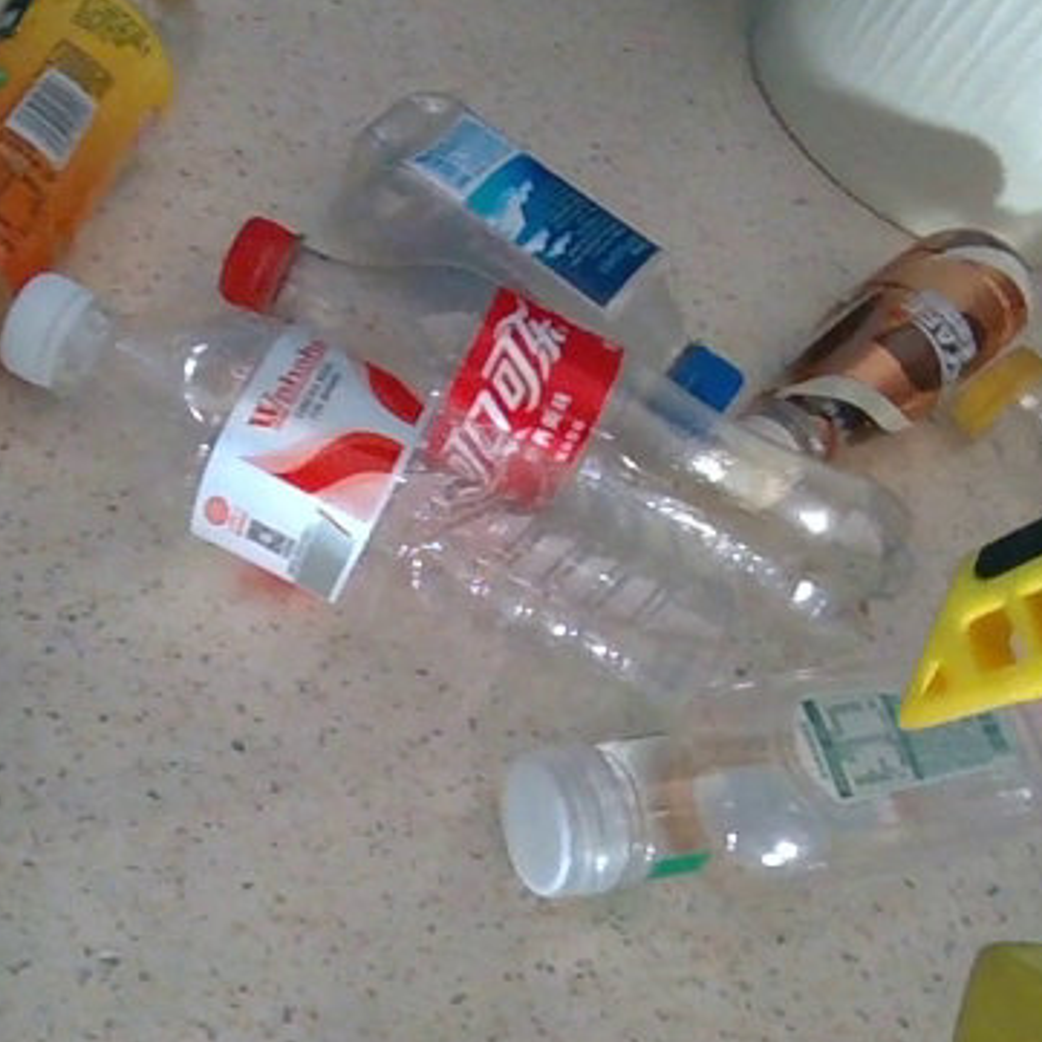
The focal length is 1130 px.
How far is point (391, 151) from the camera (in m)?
0.393
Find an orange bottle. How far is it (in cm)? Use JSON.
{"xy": [27, 128], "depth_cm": 33.3}
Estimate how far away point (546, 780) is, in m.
0.298
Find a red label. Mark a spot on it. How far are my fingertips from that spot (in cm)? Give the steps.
Where the fingertips would meet: pixel (430, 1000), depth ~ 9.3 cm
Red label: pixel (460, 460), depth ~ 35.3 cm
Ahead = object depth - fingertip depth = 35.3 - 9.3 = 26.0 cm
Right of the fingertips ~ 1.3 cm
Down from the fingertips ~ -7.4 cm
Straight-line distance = sqrt(ahead**2 + right**2 + down**2) = sqrt(26.0**2 + 1.3**2 + (-7.4)**2) = 27.1 cm
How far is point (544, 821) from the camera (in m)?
0.299
